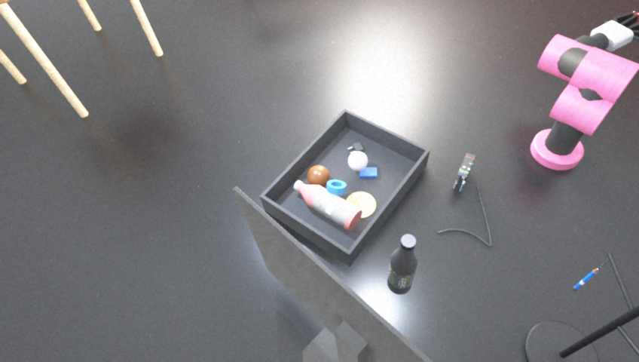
> need distance the block at [368, 173] to the bottle at [402, 266]
(in m) Digits only.
0.381
> nearer the camera? the block at [368, 173] or the bottle at [402, 266]
bottle
> Which is farther from the spot the photo was taken from, the coaster at [362, 203] or the spot at pixel [337, 293]?
coaster at [362, 203]
